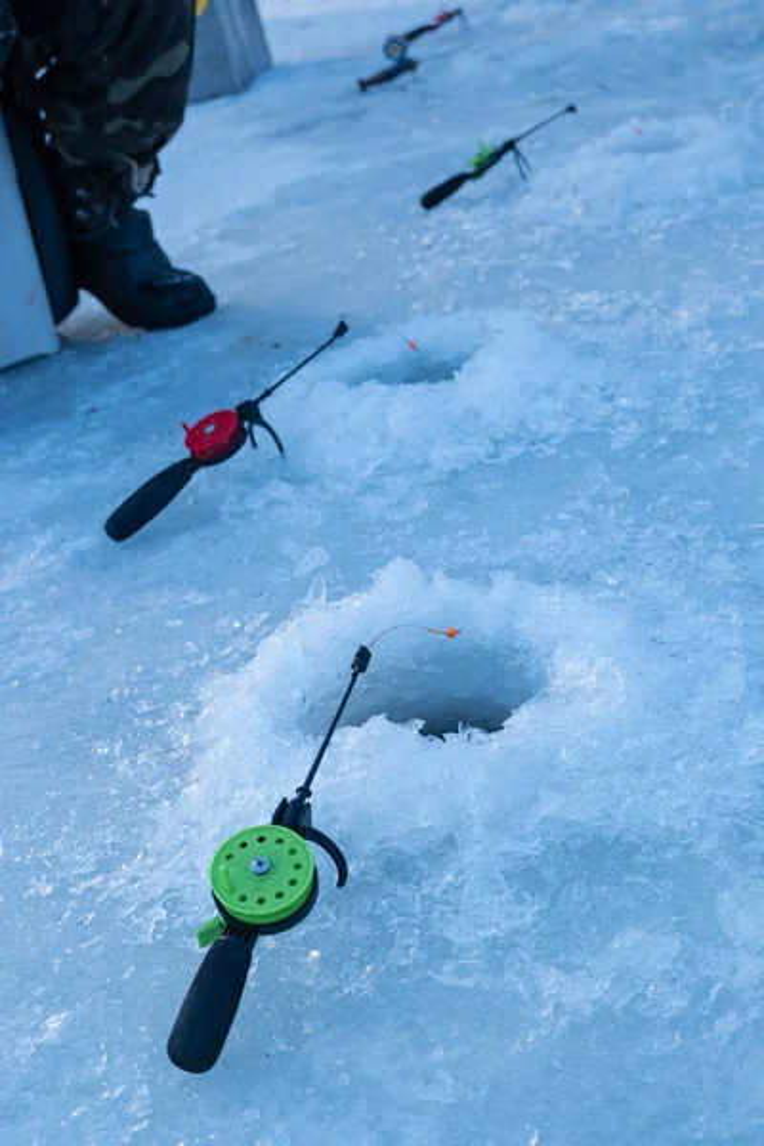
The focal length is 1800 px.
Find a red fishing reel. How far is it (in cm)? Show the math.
Pixel: (203, 453)
Endpoints: (107, 533), (346, 331)
Apparent span = √((346 - 107)² + (533 - 331)²) = 313 px
Real span ≈ 29.9 cm
Depth = focal length · real span / apparent span = 1800 · 29.9 / 313 = 171.9 cm
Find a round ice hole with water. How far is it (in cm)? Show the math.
Pixel: (444, 688)
Endpoints: (310, 713), (543, 675)
Apparent span = √((543 - 310)² + (713 - 675)²) = 236 px
Real span ≈ 19.0 cm
Depth = focal length · real span / apparent span = 1800 · 19.0 / 236 = 144.9 cm
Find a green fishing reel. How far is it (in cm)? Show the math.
Pixel: (256, 900)
Endpoints: (176, 1064), (394, 625)
Apparent span = √((394 - 176)² + (1064 - 625)²) = 490 px
Real span ≈ 32.1 cm
Depth = focal length · real span / apparent span = 1800 · 32.1 / 490 = 117.9 cm
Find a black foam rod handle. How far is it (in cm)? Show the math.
Pixel: (211, 1005)
Endpoints: (186, 1068), (237, 936)
Apparent span = √((237 - 186)² + (1068 - 936)²) = 142 px
Real span ≈ 9.0 cm
Depth = focal length · real span / apparent span = 1800 · 9.0 / 142 = 114.1 cm
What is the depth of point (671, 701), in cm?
133.4
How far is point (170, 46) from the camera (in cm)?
206.4
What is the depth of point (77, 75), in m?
2.014
